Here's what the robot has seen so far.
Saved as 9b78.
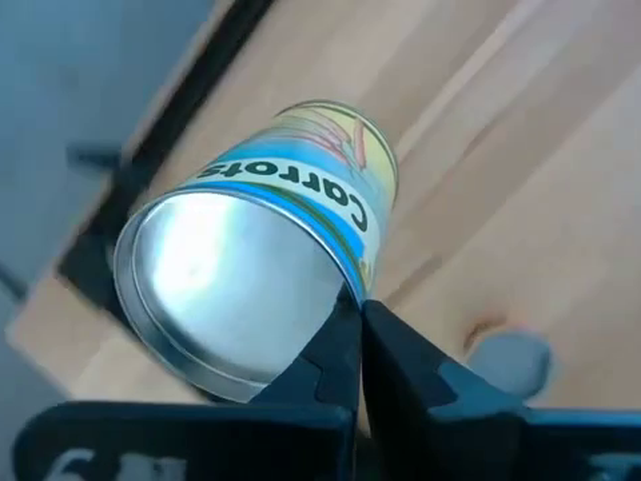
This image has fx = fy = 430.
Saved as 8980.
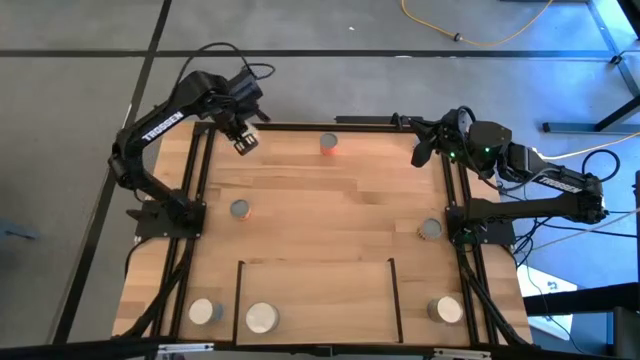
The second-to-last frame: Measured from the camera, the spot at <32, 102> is 53.4 inches away.
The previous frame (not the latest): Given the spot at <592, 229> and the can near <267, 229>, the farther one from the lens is the spot at <592, 229>.
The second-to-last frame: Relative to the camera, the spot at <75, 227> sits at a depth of 15.6 inches.
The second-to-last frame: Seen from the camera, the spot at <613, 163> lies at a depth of 12.6 inches.
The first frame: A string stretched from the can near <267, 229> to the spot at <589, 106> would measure 11.8 inches.
